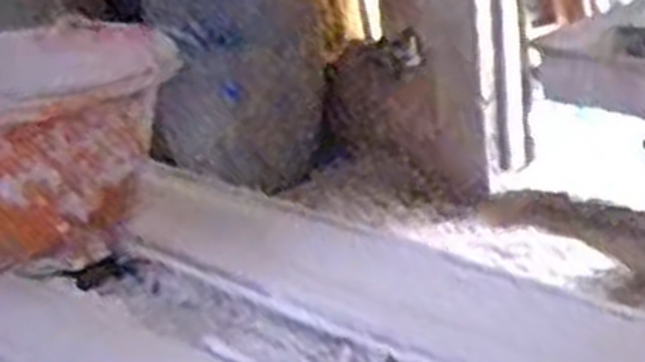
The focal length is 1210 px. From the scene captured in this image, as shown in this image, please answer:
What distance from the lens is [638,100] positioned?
1711 mm

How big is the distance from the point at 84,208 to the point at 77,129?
0.093 m

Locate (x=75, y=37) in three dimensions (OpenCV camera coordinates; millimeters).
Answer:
(-227, -132, 1123)

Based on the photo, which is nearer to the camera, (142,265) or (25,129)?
(25,129)

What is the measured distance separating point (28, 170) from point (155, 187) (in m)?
0.179

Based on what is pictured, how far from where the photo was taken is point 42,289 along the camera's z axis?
1048mm

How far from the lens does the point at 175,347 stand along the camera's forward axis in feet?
3.076

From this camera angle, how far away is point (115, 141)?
1011 mm

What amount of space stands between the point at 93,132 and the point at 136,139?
0.206ft

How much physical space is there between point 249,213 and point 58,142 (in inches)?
8.81

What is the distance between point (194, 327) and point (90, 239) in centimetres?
11.9

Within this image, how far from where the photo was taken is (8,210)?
1.005m

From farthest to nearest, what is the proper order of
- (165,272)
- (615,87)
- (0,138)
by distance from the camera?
(615,87) → (165,272) → (0,138)

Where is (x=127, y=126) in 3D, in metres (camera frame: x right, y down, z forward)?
(-0.162, -0.046, 1.013)

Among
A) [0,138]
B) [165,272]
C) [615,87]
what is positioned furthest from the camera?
[615,87]

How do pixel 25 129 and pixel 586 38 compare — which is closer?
pixel 25 129

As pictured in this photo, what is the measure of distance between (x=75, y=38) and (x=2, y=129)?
18.9 centimetres

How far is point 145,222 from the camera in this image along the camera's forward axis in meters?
1.116

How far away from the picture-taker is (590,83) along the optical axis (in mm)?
1784

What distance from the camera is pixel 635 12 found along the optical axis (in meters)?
1.846

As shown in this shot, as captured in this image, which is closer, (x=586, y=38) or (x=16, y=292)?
(x=16, y=292)

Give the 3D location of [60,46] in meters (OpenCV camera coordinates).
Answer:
(-0.238, -0.122, 1.111)

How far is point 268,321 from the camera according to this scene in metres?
0.994
